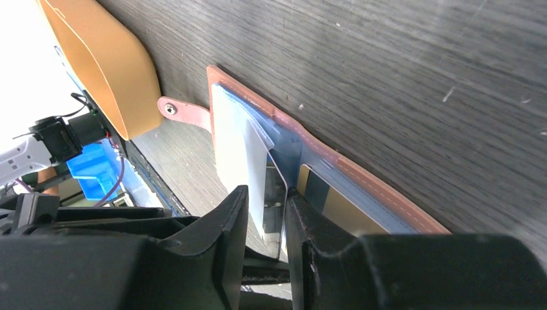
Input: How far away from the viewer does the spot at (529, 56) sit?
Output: 6.4 centimetres
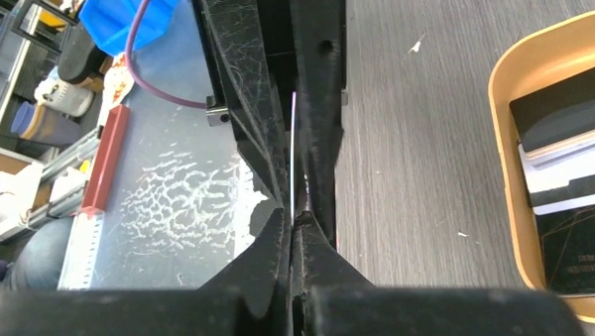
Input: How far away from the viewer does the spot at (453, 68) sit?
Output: 37.6 centimetres
